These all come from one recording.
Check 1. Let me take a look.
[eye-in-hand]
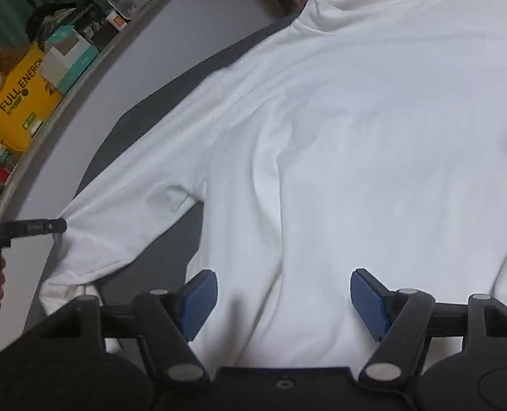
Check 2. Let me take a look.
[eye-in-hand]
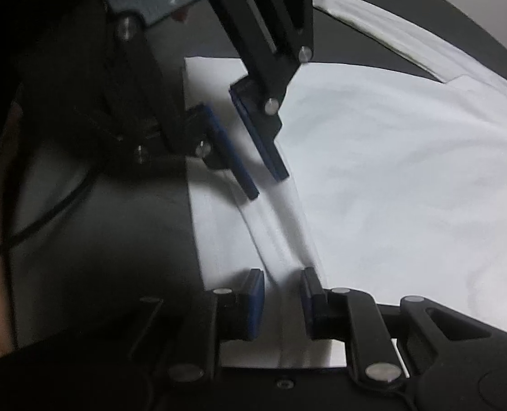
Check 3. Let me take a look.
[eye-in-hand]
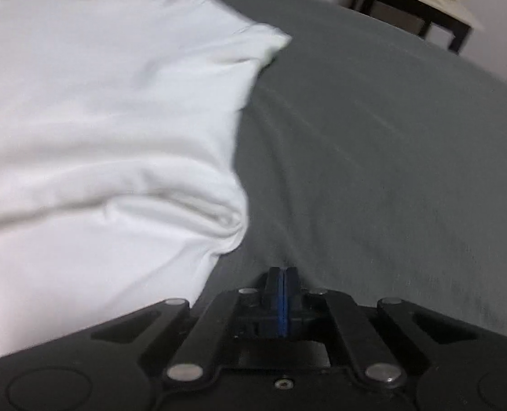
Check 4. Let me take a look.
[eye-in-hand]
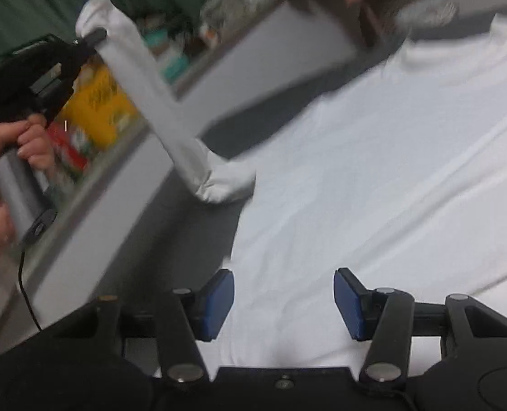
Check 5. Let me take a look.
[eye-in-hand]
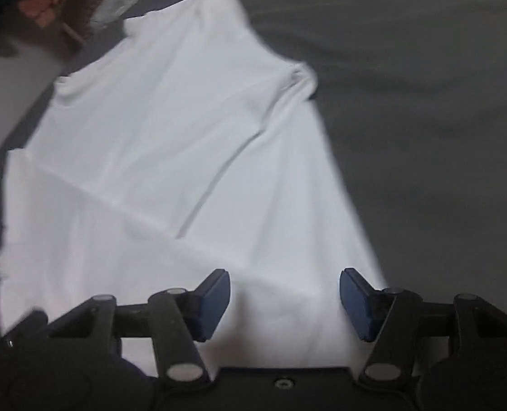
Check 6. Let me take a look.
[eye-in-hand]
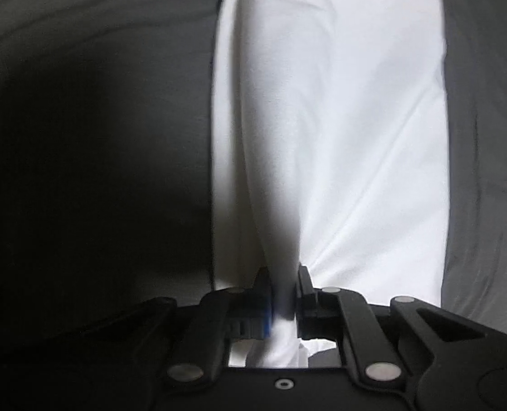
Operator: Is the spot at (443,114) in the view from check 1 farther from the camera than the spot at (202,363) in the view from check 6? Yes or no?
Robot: yes
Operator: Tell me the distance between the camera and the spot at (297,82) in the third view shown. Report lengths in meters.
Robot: 0.22 metres
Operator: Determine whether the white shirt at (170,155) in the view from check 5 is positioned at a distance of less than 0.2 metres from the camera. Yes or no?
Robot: no
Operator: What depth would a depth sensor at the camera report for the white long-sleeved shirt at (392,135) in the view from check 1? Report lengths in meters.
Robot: 0.22 metres
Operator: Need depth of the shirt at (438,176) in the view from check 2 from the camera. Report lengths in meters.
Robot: 0.22 metres
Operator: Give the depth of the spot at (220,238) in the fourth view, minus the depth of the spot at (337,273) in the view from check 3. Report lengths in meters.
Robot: 0.27 metres
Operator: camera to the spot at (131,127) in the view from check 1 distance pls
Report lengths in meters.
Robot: 0.69 metres
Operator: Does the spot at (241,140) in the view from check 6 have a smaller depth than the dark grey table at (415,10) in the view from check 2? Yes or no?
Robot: yes
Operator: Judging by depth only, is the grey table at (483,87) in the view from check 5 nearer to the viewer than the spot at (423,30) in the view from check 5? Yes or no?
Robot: yes
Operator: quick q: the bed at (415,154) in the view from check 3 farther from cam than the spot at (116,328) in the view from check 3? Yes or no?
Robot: yes
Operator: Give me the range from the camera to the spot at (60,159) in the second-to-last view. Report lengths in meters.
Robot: 0.34 metres
